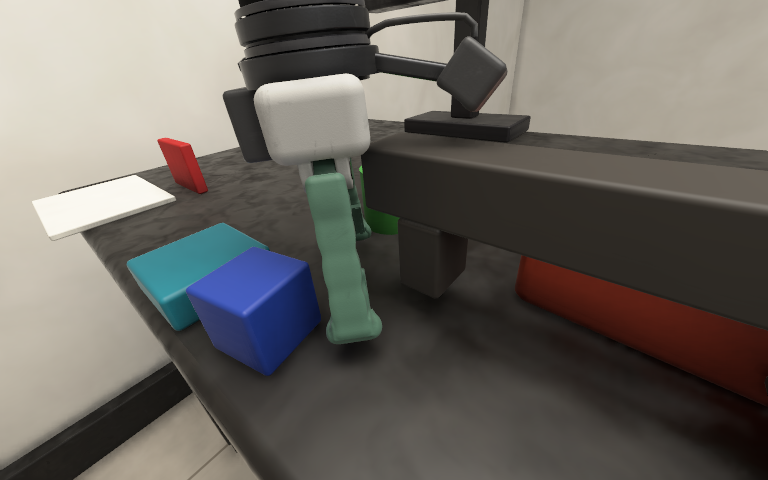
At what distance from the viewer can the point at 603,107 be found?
7.110 ft

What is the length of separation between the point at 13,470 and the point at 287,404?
1.103 m

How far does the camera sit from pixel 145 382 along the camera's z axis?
35.51 inches

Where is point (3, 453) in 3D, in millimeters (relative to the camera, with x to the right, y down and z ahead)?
(-909, 510, 723)

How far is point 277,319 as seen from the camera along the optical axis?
168 millimetres

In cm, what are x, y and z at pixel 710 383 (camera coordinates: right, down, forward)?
(16.6, 7.3, 15.4)

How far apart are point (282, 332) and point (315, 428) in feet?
0.174

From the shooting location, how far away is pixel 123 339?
2.783 ft

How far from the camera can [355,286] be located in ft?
0.517

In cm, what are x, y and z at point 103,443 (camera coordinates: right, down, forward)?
(-77.8, 56.4, 83.9)

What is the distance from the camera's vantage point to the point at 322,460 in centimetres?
13.5

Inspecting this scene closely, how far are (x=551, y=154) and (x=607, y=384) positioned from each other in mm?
122

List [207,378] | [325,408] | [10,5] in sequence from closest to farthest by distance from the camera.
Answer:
1. [325,408]
2. [207,378]
3. [10,5]

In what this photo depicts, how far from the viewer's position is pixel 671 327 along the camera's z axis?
0.502 ft

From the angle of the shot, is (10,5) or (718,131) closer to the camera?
(10,5)

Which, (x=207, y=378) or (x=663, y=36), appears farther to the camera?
(x=663, y=36)

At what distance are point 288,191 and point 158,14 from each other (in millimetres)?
673

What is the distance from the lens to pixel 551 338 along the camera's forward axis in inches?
7.22

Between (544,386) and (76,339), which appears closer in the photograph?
(544,386)

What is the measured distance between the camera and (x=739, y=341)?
0.449ft

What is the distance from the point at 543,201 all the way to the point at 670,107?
106.04 inches

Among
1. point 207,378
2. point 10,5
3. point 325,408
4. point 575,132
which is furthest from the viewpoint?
point 575,132

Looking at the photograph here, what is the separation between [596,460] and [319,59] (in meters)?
0.206
